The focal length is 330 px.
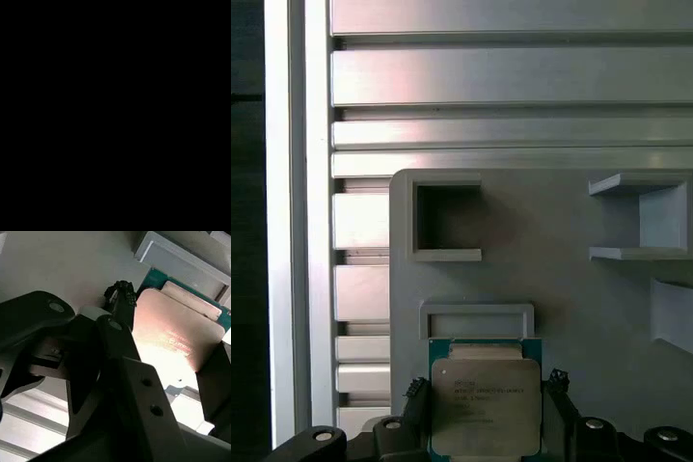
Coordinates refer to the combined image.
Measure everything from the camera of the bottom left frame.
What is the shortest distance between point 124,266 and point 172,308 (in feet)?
0.20

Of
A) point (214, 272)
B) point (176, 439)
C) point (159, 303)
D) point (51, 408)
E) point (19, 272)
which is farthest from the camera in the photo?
point (51, 408)

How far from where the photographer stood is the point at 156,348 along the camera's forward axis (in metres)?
0.15

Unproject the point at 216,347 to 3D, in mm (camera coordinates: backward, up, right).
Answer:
(-150, -1, 48)

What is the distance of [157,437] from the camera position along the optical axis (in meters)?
0.07

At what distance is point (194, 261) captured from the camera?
0.563ft

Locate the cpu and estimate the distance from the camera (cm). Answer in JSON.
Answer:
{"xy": [177, 330], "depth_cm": 14.6}

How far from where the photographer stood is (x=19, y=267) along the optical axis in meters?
0.20

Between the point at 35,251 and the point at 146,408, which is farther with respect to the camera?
the point at 35,251

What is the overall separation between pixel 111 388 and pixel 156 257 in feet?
0.34

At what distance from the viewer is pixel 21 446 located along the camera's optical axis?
278 mm

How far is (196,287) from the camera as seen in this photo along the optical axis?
17.7cm

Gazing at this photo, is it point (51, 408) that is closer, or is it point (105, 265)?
point (105, 265)

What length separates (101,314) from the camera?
0.13 meters

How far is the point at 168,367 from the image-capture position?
0.512 ft

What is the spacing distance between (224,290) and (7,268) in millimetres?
126

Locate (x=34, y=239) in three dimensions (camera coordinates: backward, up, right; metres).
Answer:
(-0.188, 0.060, -0.045)
